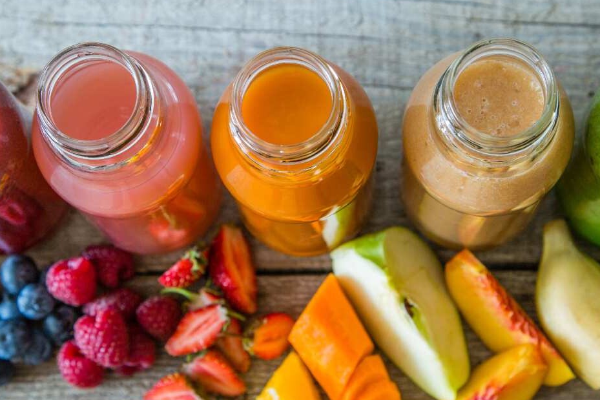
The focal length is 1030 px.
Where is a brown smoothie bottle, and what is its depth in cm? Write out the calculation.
Position in the image: (484, 143)
Edges: (447, 245), (520, 41)
Size in the image = √((520 − 447)² + (245 − 41)²) = 217 px
Actual size ≈ 8.1 cm
Distance from the camera = focal length × actual size ÷ size in the image = 1030 × 8.1 ÷ 217 = 38.4 cm
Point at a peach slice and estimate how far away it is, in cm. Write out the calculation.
Position in the image: (498, 313)
Edges: (447, 263), (566, 381)
Size in the image = √((566 − 447)² + (381 − 263)²) = 168 px
Actual size ≈ 7.0 cm
Distance from the camera = focal length × actual size ÷ size in the image = 1030 × 7.0 ÷ 168 = 42.9 cm
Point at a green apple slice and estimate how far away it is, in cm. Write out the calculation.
Position in the image: (405, 307)
Edges: (363, 236), (455, 395)
Size in the image = √((455 − 363)² + (395 − 236)²) = 184 px
Actual size ≈ 7.7 cm
Distance from the camera = focal length × actual size ÷ size in the image = 1030 × 7.7 ÷ 184 = 43.1 cm
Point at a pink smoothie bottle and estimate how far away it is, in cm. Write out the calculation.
Position in the image: (126, 147)
Edges: (61, 52), (189, 243)
Size in the image = √((189 − 61)² + (243 − 52)²) = 230 px
Actual size ≈ 8.7 cm
Distance from the camera = focal length × actual size ÷ size in the image = 1030 × 8.7 ÷ 230 = 39.0 cm
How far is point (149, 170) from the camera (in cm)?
38.6
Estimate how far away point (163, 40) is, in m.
0.46
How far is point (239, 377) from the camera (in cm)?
44.5
